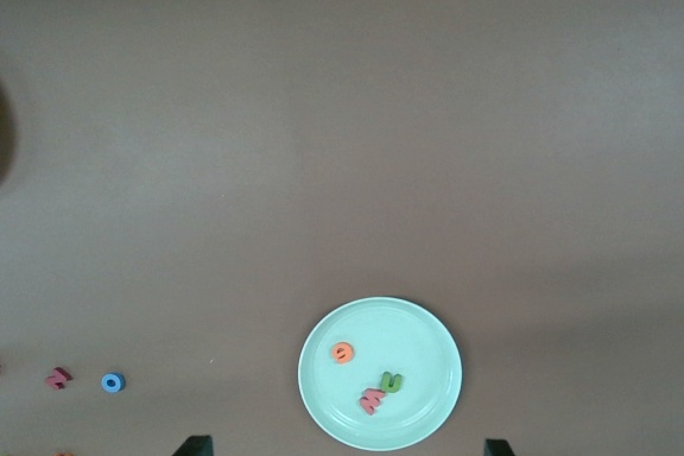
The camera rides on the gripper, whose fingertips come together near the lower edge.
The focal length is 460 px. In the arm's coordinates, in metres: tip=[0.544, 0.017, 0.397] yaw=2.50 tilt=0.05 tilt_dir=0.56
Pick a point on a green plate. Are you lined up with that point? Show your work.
Green plate: at (416, 340)
Going straight down, the gripper lands at: (376, 277)
Offset right in the picture ≈ 0.047 m
Offset up in the picture ≈ -0.077 m
Picture right, in the arm's axes = (cos(yaw), sin(yaw)) = (cos(2.50), sin(2.50)) = (-0.801, 0.598)
Picture up, in the arm's axes = (-sin(yaw), cos(yaw)) = (-0.598, -0.801)
Move = offset right × picture right + offset up × picture up = 0.047 × (-0.801, 0.598) + (-0.077) × (-0.598, -0.801) = (0.008, 0.090) m
Goal = tip + move = (0.544, 0.017) + (0.008, 0.090) = (0.552, 0.107) m
Length of the move = √(0.008² + 0.090²) = 0.090 m
Lined up (within 0.02 m)? 0.090 ≥ 0.02, so no
